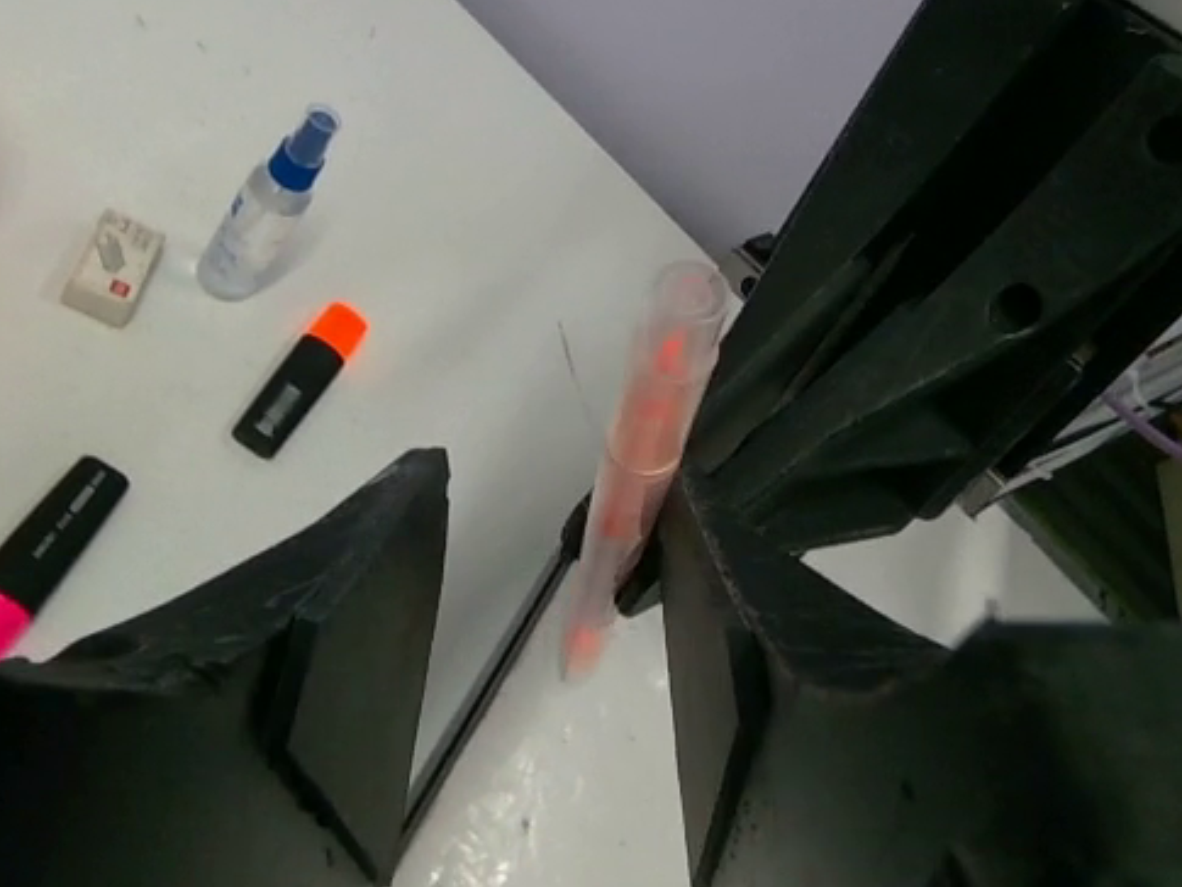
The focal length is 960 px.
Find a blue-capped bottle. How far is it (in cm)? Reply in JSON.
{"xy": [269, 210], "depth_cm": 46.1}
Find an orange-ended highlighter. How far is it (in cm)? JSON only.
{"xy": [300, 381], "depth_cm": 49.6}
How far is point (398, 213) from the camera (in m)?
0.627
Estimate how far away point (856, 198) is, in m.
0.164
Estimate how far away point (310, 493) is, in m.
0.482
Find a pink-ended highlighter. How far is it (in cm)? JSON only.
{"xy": [25, 554], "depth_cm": 37.4}
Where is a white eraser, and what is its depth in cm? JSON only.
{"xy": [115, 261], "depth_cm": 46.1}
